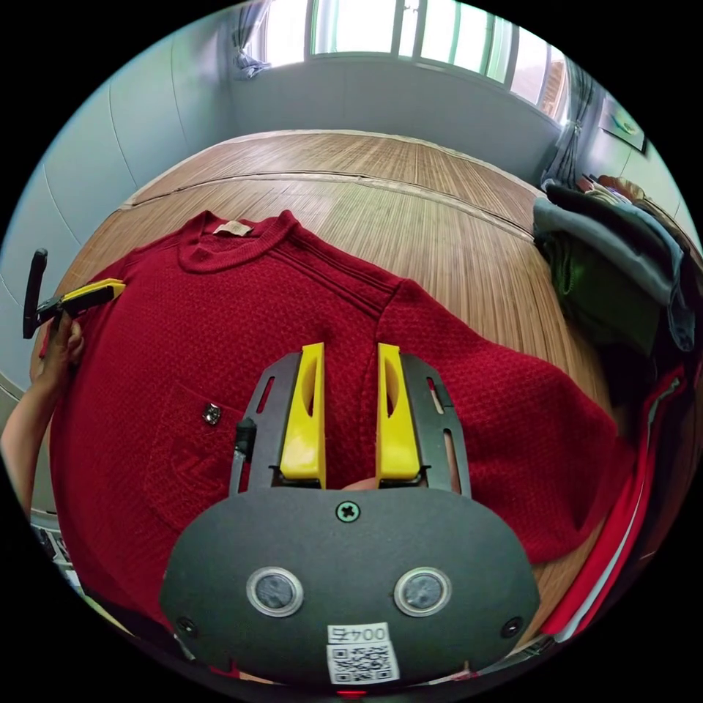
Prompt: Depth of point (x=220, y=279) from the viewer (metres)?
Response: 0.187 m

Prompt: For this image, is point (x=299, y=278) less than 0.4 m away from the camera?
Response: yes

Prompt: Taking 0.09 m as the threshold, is point (x=337, y=272) beyond it from the camera?
Response: yes

Prompt: which one is more distant point (x=409, y=474) or point (x=255, y=217)
Response: point (x=255, y=217)

Prompt: Point (x=221, y=269) closer than point (x=515, y=274)?
Response: yes

Prompt: Next, the distance between point (x=409, y=474) and point (x=220, y=279). Answer in metres.
Response: 0.242 m

